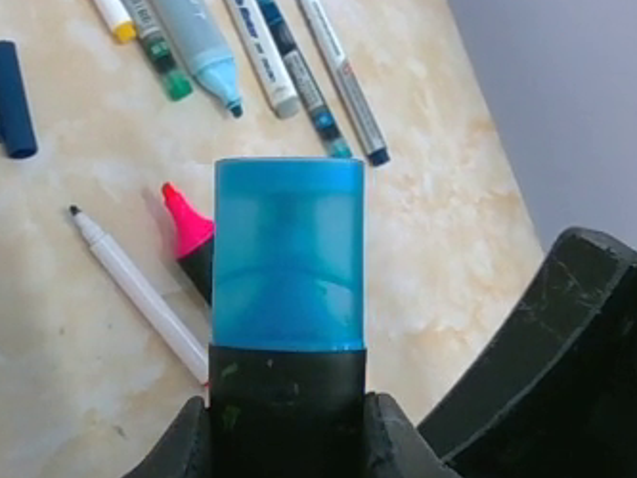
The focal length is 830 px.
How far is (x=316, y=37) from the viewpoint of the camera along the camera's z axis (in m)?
0.445

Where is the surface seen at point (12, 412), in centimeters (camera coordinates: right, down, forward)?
(-9.9, 5.6, 26.0)

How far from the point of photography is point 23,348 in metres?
0.271

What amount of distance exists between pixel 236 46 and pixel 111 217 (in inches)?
4.96

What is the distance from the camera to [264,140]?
39.3 cm

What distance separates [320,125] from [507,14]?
0.254 meters

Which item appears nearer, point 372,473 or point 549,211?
point 372,473

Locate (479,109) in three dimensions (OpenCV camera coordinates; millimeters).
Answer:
(104, -83, 551)

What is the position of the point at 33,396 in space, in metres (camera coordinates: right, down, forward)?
(-0.095, 0.052, 0.268)

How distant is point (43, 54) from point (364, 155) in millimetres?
182

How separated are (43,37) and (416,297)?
22.0cm

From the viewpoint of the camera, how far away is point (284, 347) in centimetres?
13.6

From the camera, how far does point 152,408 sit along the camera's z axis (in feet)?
0.978

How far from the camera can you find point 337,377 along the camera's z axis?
13.7cm

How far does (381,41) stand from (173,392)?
0.893ft

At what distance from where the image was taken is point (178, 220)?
0.326 meters

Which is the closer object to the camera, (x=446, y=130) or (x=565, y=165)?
(x=446, y=130)

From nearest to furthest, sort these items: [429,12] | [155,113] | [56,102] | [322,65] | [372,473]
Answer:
[372,473]
[56,102]
[155,113]
[322,65]
[429,12]

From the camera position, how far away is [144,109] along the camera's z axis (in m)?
0.347

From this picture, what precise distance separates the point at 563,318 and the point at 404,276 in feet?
0.873

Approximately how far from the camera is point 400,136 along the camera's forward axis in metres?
0.474

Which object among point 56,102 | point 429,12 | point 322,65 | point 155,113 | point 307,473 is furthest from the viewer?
point 429,12

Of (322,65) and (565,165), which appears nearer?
(322,65)
